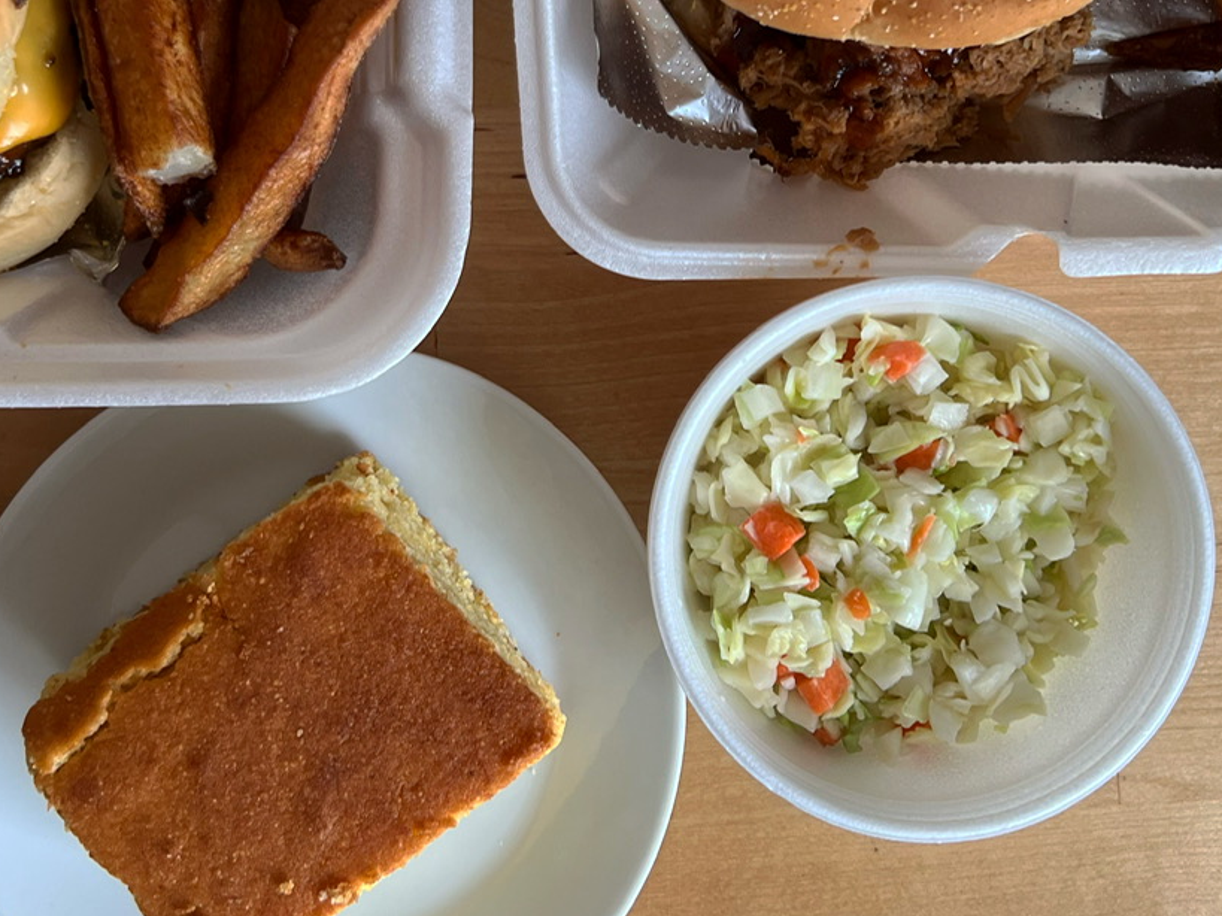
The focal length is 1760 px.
At what distance from the camera does the white ceramic plate appear in millimeters? Number only.
404
What distance is pixel (531, 322) from the camera at in millimeters? Number only.
404
Depth to the white foam bowl, please. I need it in millimeters. Number only.
380
Quick check: how far is the cornbread slice located at (288, 724) from the white ceramic plate located at (458, 885) in millimeters? Number only.
61
Determine whether the cornbread slice located at (288, 724) is located at a distance greater than 920 mm from the camera. Reply YES or NO.
NO
Checking: how far is pixel (1154, 648) from the white foam bowl located at (1075, 688) in millimeters? Number only.
20
What's the distance from my viewpoint to pixel (1154, 648) in millimeters? Number only.
373
How long would a straight line from pixel (224, 348) to pixel (109, 261) be in millimeters? Number only.
35
